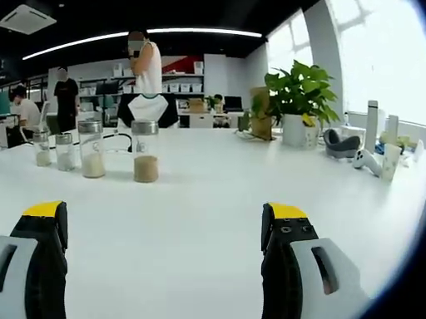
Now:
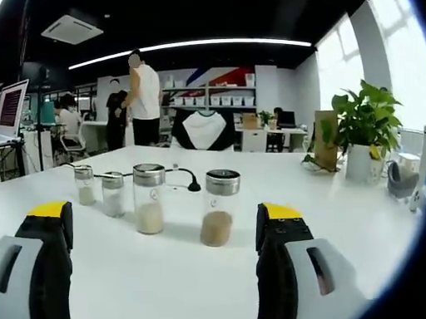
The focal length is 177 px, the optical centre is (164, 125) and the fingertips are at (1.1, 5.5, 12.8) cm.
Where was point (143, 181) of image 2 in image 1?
[85, 129]
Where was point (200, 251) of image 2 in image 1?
[134, 187]
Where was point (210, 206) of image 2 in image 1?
[139, 151]
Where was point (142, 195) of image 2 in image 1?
[86, 148]
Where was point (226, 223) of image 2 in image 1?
[152, 161]
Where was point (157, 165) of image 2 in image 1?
[97, 119]
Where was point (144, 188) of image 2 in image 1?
[86, 137]
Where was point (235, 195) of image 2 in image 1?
[155, 136]
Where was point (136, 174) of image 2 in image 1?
[79, 124]
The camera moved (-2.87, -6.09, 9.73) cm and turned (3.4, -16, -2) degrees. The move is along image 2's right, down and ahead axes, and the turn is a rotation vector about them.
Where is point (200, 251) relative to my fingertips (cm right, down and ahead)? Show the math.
In image 1: (134, 187)
Lens distortion: too large to triangulate
Estimated depth ≈ 21.9 cm
Right of the camera ≈ 5.5 cm
Down from the camera ≈ 19.5 cm
From the fingertips = (right, down, depth) - fingertips = (5.5, 19.5, 21.9) - (1.1, 5.5, 12.8) = (4.4, 14.0, 9.1) cm
Would closing now pinch that exact spot? no
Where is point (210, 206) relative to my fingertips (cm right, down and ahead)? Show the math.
In image 1: (139, 151)
Lens distortion: too large to triangulate
Estimated depth ≈ 23.6 cm
Right of the camera ≈ 6.7 cm
Down from the camera ≈ 12.0 cm
From the fingertips = (right, down, depth) - fingertips = (6.7, 12.0, 23.6) - (1.1, 5.5, 12.8) = (5.6, 6.5, 10.8) cm
Would closing now pinch that exact spot? no
